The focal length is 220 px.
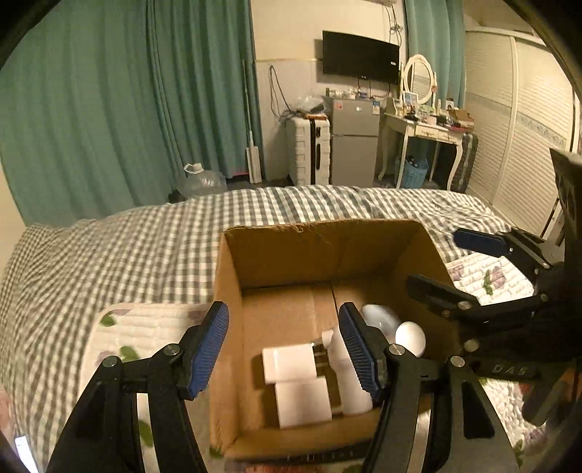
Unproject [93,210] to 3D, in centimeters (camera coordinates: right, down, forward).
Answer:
(-103.3, -21.2, 88.3)

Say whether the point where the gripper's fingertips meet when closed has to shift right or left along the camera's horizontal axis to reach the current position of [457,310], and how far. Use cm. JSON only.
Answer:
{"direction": "right", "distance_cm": 9.8}

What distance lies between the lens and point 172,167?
188.6cm

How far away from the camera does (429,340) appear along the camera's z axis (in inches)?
7.74

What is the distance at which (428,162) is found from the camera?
189.7cm

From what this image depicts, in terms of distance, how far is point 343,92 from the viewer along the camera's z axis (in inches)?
56.11

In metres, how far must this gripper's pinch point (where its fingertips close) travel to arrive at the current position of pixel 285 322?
0.14

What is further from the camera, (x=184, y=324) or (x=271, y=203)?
(x=271, y=203)

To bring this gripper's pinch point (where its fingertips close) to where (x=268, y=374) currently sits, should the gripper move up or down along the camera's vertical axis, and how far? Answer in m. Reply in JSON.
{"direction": "down", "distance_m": 0.092}

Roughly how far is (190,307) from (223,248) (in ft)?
0.41

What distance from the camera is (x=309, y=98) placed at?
1.41m

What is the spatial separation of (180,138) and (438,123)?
241.3 centimetres

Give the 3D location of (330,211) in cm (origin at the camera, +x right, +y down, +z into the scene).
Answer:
(8.5, -6.7, 39.3)

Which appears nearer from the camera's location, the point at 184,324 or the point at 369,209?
the point at 184,324

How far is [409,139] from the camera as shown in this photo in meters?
1.71

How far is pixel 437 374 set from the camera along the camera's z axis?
6.0 centimetres

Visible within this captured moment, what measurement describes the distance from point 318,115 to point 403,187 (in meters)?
0.99

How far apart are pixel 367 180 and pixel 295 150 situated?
0.70 meters

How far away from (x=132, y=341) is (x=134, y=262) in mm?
147

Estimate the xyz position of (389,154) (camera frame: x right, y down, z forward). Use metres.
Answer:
(1.023, -0.902, 1.824)

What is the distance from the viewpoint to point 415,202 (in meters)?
0.44

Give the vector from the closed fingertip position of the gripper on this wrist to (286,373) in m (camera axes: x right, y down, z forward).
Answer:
(0.004, 0.090, 0.071)

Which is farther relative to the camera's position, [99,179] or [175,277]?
[99,179]

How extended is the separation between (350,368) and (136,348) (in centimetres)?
25.7

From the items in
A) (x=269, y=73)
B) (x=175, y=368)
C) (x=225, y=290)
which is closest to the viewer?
(x=175, y=368)

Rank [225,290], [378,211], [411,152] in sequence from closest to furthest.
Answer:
[225,290] → [378,211] → [411,152]

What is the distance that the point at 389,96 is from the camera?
61.10 inches
